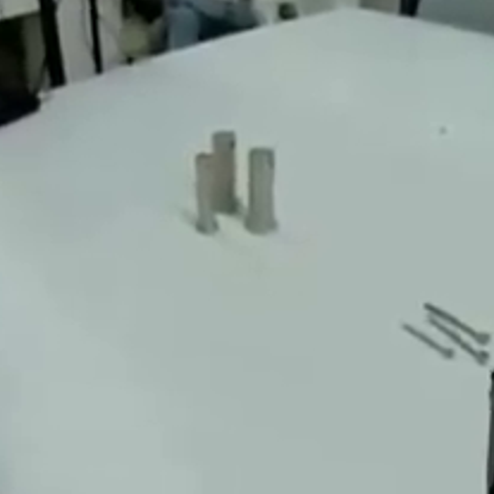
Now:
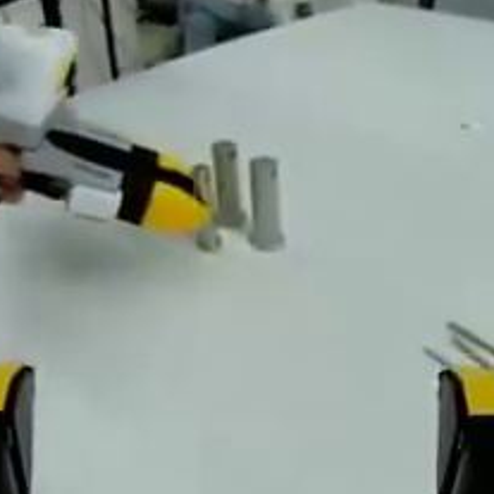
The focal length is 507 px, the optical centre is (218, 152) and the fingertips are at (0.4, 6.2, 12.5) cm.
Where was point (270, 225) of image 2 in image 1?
[265, 212]
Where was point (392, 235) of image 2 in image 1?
[376, 225]
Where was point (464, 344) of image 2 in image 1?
[440, 323]
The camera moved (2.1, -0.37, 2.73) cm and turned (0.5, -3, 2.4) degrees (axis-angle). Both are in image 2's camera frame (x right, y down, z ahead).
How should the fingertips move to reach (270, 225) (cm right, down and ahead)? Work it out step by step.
Same point in image 1: (265, 212)
Lens distortion: small
Corrected for the turn = (265, 212) rotated by (-0.5, 3, -2.4) degrees = (295, 214)
Shift in x = 295 - 270 = 25 px
Pixels from centre = 295 - 218 = 77 px
Depth = (focal length * move right - pixels from centre * move ahead) / shift = (507 * 2.1 - 77 * 2.73) / 25 = (1064.7 - 210.21) / 25 = 854.49 / 25 = 34.2 cm
Right of the camera: about 3.6 cm
Down from the camera: about 5.0 cm
From the fingertips = (right, down, depth) - fingertips = (3.6, 5.0, 34.2) - (0.4, 6.2, 12.5) = (3.2, -1.2, 21.7) cm
Is that point where the fingertips would close? no
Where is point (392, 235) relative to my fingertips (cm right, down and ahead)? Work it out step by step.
Same point in image 1: (376, 225)
Lens distortion: too large to triangulate
Depth by eye: about 35.0 cm
Right of the camera: about 12.7 cm
Down from the camera: about 6.0 cm
From the fingertips = (right, down, depth) - fingertips = (12.7, 6.0, 35.0) - (0.4, 6.2, 12.5) = (12.3, -0.2, 22.5) cm
Is that point where the fingertips would close? no
